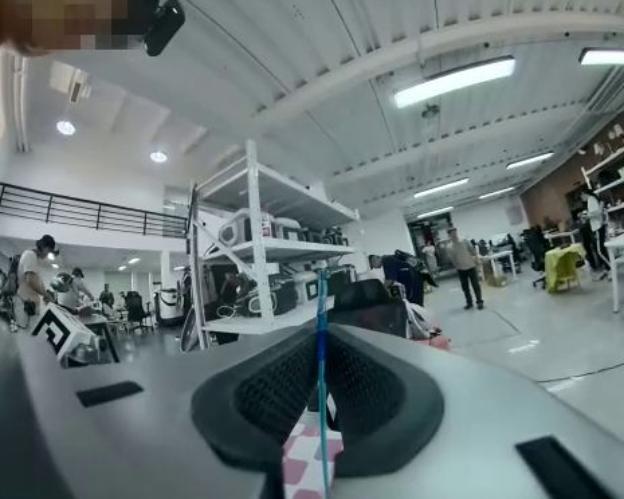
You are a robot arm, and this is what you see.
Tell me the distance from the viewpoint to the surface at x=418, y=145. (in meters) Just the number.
2.81
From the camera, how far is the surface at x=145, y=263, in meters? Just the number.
6.41
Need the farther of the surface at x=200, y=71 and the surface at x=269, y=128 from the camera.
surface at x=269, y=128
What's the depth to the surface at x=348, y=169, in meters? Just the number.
3.48
